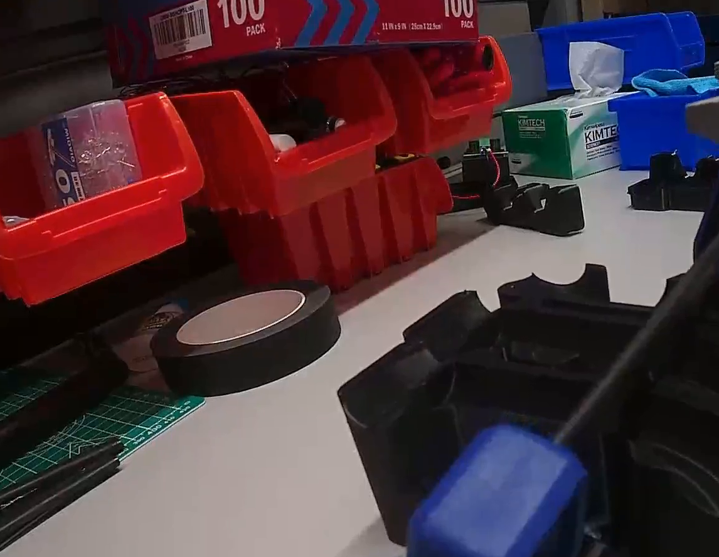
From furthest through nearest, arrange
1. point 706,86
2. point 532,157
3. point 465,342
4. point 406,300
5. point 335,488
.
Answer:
1. point 532,157
2. point 706,86
3. point 406,300
4. point 335,488
5. point 465,342

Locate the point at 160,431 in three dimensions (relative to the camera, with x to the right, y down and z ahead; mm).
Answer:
(-103, 76, 316)

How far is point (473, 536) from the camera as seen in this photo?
3.84 inches

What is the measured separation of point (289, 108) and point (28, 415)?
0.745 feet

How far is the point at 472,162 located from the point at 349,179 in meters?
0.244

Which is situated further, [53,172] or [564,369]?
[53,172]

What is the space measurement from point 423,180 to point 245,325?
0.200 meters

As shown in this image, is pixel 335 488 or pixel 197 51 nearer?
pixel 335 488

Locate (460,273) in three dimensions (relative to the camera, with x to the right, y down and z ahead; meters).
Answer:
(0.071, -0.007, 0.446)

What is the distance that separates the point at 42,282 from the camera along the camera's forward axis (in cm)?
28.1

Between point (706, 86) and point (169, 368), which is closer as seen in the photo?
point (169, 368)

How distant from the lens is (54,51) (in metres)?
0.446

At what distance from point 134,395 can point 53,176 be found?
13.2 cm

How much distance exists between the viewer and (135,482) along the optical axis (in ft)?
0.899

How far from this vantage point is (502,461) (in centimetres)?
10.8

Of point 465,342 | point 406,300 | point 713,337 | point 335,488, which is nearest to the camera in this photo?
point 713,337

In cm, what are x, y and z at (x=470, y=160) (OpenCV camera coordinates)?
(10.6, -11.9, 61.4)

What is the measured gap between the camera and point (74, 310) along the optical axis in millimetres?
539

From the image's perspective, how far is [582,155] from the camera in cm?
65.9

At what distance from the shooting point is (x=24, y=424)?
1.112ft

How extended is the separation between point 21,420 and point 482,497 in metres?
0.318

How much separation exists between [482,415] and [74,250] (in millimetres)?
208

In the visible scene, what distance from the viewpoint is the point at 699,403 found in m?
0.122
